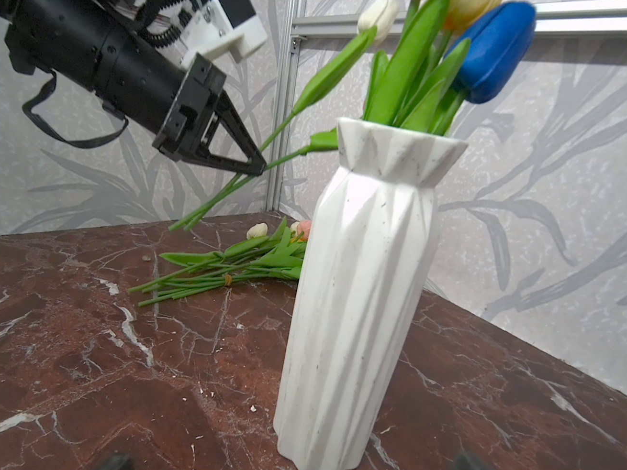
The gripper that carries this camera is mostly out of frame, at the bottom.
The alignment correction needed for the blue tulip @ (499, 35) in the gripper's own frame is 10.4 cm right and 11.7 cm up.
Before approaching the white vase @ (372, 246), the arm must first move 4.8 cm right and 2.5 cm up.
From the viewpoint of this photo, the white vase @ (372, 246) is 17.6 cm away.
